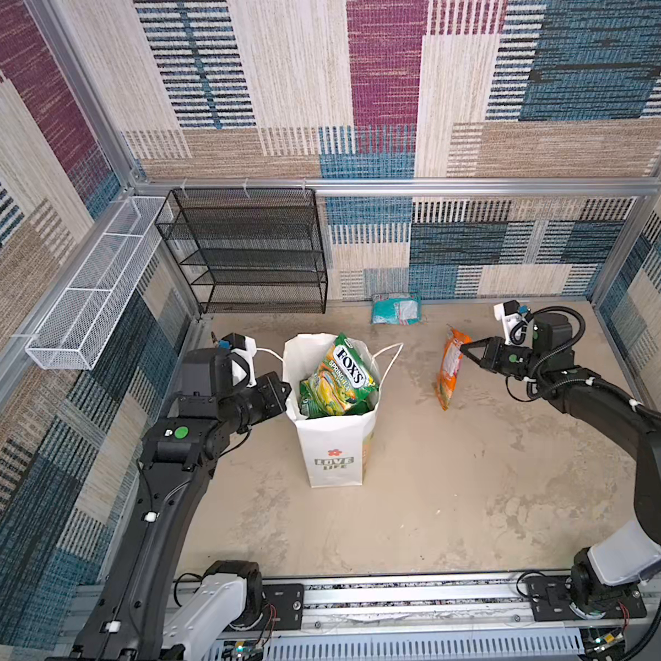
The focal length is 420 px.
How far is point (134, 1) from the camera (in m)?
0.71
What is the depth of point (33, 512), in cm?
68.1
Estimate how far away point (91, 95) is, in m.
0.80
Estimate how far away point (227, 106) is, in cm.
83.8
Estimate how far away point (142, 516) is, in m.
0.43
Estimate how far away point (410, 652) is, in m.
0.71
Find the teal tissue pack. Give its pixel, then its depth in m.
(384, 310), 1.187 m
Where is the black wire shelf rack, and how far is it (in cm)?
(240, 250), 112.5 cm
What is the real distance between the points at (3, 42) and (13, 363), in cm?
49.1
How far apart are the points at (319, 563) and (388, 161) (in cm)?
85.6
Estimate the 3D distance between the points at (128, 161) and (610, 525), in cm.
127.2
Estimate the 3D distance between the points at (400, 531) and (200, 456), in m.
0.51
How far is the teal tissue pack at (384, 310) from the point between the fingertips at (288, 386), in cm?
50.2
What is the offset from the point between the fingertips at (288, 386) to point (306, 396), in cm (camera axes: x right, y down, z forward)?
1.3, 3.2, 11.3
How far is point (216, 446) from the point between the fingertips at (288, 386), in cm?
24.9
